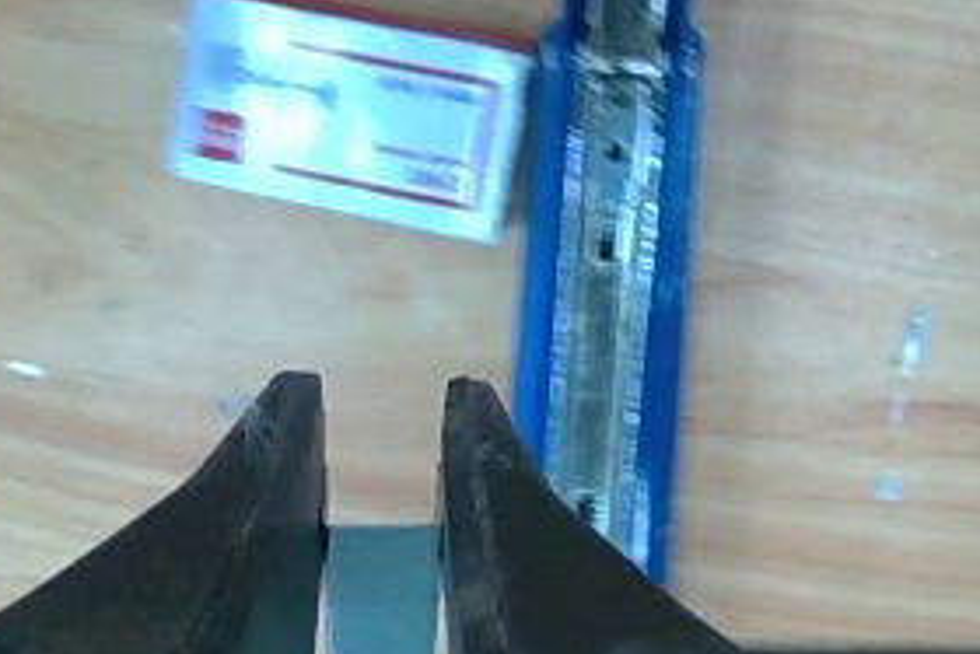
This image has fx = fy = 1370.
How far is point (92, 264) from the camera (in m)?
0.298
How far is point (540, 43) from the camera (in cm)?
26.9
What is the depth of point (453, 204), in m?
0.272
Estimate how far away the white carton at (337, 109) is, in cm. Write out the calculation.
True size ~ 6.8 cm
Endpoints: (183, 79), (515, 145)
Apparent size = sqrt((515 - 183)**2 + (145 - 79)**2) = 338 px
Depth = focal length * true size / apparent size = 1370 * 6.8 / 338 = 27.6 cm
